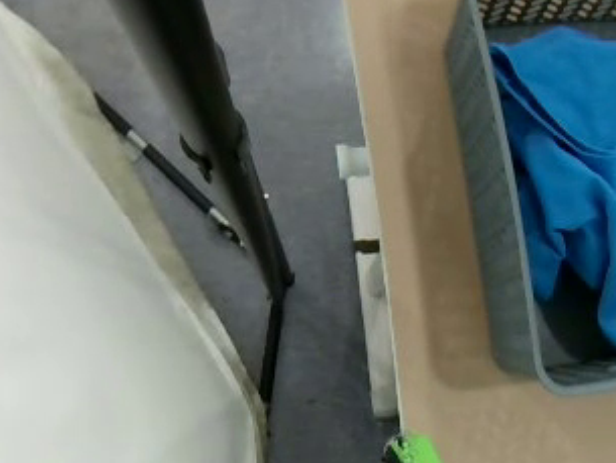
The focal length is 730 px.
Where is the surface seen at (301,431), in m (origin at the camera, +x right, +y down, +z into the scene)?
(-0.008, 0.392, 1.406)

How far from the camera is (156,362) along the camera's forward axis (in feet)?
2.908

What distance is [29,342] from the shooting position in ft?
1.808

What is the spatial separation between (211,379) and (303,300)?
333mm

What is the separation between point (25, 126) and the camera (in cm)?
107.4

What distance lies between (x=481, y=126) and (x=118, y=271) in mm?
666

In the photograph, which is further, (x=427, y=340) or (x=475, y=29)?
(x=427, y=340)

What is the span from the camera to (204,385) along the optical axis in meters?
1.088

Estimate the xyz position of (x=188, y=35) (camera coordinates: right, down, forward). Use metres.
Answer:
(-0.034, -0.058, 0.209)

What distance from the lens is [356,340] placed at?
1.437 meters

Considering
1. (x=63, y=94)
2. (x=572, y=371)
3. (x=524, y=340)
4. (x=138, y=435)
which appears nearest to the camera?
(x=524, y=340)

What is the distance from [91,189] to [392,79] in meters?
0.815

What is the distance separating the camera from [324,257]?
1.459 m

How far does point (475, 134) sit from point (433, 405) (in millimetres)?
205

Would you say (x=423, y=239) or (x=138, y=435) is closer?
(x=423, y=239)

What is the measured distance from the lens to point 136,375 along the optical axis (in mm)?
781

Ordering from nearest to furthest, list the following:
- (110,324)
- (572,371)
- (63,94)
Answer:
(572,371) < (110,324) < (63,94)

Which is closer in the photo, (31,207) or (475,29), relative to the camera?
(475,29)

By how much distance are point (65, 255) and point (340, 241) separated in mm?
737

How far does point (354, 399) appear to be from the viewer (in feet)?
4.657

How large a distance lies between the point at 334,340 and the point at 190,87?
1224mm

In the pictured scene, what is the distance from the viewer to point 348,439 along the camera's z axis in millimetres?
1408

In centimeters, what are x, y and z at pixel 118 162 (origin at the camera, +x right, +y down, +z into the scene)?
(-38.2, -14.1, 144.7)
